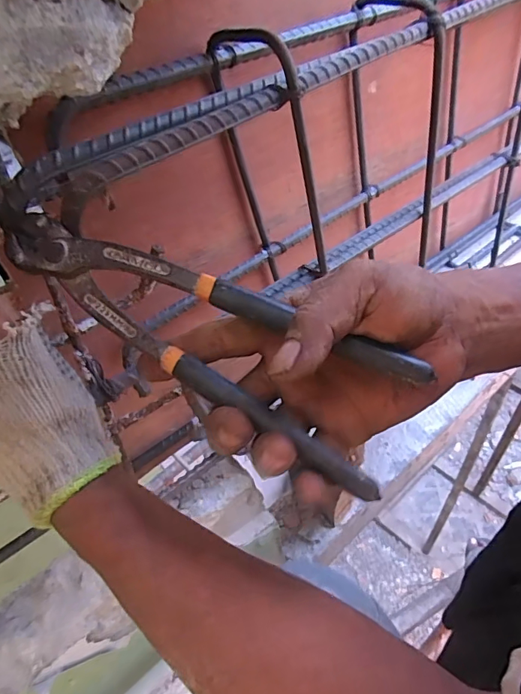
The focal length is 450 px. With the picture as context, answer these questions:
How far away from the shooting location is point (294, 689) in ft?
0.593

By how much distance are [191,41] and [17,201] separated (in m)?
0.189

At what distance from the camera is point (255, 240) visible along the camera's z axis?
448 millimetres

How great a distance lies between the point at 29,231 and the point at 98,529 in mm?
158

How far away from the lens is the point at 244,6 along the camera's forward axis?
0.343 meters

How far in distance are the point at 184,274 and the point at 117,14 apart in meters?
0.113

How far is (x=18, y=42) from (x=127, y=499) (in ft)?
0.651

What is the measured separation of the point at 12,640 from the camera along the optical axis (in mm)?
368

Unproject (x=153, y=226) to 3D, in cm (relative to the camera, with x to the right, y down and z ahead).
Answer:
(-8.5, -9.2, 36.9)

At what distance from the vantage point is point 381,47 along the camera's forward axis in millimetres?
332

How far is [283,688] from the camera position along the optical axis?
18.1 centimetres

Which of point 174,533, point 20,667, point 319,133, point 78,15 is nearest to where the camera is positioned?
point 78,15

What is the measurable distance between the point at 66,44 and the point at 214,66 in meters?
0.160

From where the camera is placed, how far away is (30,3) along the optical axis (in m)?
0.180

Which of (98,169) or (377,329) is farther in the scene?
(98,169)

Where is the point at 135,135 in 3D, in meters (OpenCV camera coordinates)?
(-0.069, -0.116, 0.262)

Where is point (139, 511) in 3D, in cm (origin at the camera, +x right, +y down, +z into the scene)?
(-6.1, 8.5, 22.5)

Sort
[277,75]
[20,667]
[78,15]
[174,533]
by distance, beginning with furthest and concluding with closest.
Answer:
[20,667]
[277,75]
[174,533]
[78,15]

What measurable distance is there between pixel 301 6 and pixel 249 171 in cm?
12.5

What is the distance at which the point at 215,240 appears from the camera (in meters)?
0.418

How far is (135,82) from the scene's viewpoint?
30.1cm

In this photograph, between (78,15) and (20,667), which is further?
(20,667)

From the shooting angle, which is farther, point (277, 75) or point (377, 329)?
point (277, 75)
